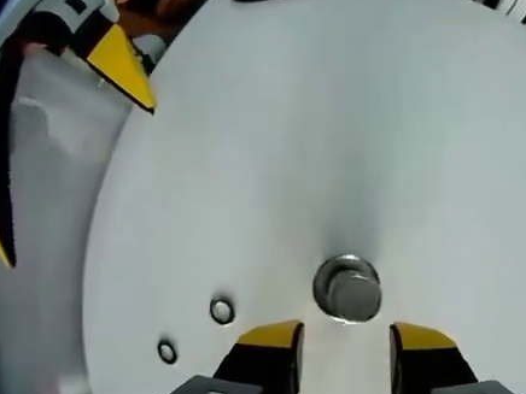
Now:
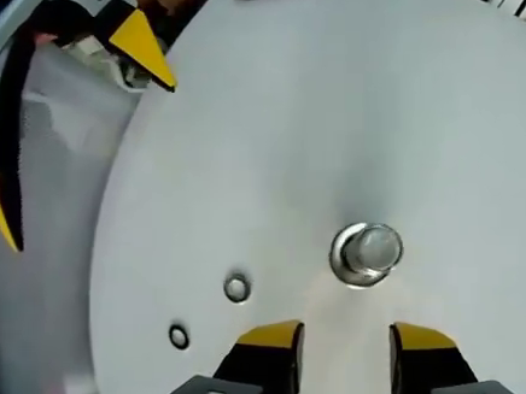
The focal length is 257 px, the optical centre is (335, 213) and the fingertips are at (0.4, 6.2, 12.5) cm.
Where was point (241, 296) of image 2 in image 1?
[227, 318]
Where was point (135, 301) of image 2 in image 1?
[126, 314]
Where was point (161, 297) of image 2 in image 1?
[150, 311]
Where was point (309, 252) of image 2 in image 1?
[296, 275]
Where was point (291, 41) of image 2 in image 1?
[287, 48]
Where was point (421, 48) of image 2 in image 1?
[424, 58]
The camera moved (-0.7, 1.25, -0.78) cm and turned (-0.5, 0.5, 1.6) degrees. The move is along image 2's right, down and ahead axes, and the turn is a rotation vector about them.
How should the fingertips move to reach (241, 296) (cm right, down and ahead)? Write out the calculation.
In image 1: (227, 318)
Lens distortion: too large to triangulate
Depth ≈ 14.6 cm
Right of the camera ≈ -5.9 cm
Down from the camera ≈ 5.2 cm
Offset = (right, down, depth) - fingertips = (-5.9, 5.2, 14.6) - (0.4, 6.2, 12.5) = (-6.3, -1.0, 2.1) cm
Is that point where the fingertips would close? no
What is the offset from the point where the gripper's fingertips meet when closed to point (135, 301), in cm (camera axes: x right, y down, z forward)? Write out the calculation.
In image 1: (126, 314)
Lens distortion: too large to triangulate
Depth ≈ 14.3 cm
Right of the camera ≈ -15.3 cm
Down from the camera ≈ 6.7 cm
Offset = (right, down, depth) - fingertips = (-15.3, 6.7, 14.3) - (0.4, 6.2, 12.5) = (-15.7, 0.5, 1.8) cm
Is that point where the fingertips would close? no
